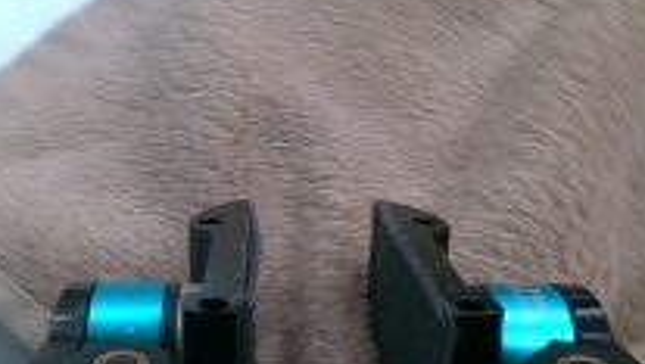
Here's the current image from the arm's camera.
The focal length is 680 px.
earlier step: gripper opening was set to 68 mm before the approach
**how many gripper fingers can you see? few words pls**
two gripper fingers

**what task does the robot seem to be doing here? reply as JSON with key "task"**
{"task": "reaching for a brown fuzzy cloth, probably to grasp it"}

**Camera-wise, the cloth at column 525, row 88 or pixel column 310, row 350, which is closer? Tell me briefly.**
Looks like pixel column 310, row 350.

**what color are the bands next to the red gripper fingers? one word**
Blue (the fingers are black, not red)

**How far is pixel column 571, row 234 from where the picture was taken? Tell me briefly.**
Maybe 108 mm.

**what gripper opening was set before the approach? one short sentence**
The gripper opening was set to 68 mm.

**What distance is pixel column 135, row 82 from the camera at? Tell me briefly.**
Estimated at 142 mm.

